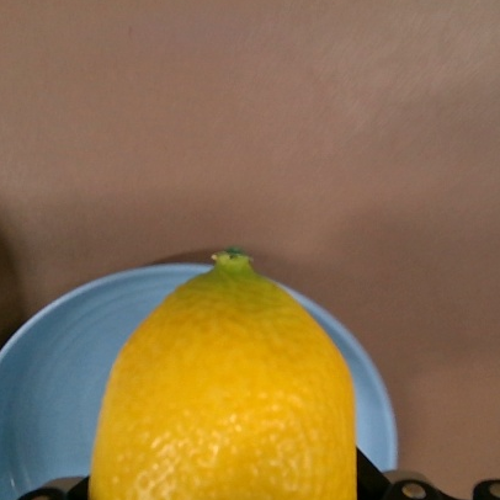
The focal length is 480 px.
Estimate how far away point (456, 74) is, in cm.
21.3
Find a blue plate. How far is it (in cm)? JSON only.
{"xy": [33, 416], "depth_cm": 21.6}
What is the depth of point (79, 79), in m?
0.202
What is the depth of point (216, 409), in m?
0.086
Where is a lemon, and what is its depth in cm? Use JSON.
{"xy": [225, 447], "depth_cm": 8.4}
